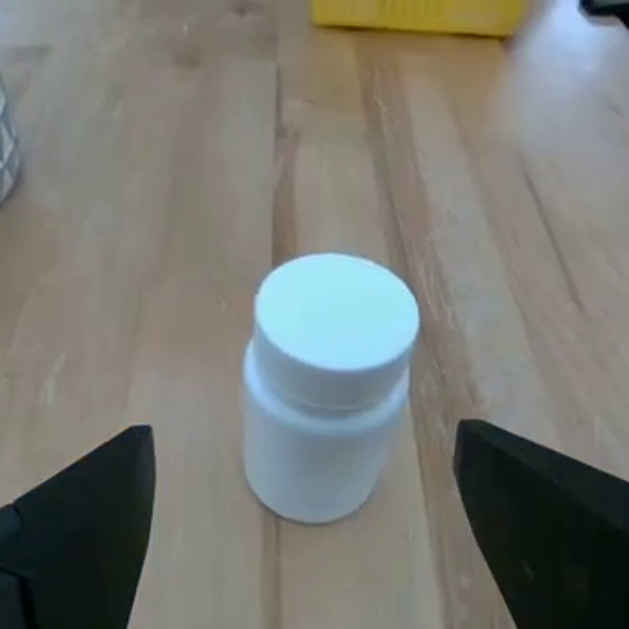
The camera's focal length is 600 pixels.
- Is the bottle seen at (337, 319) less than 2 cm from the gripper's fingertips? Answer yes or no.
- no
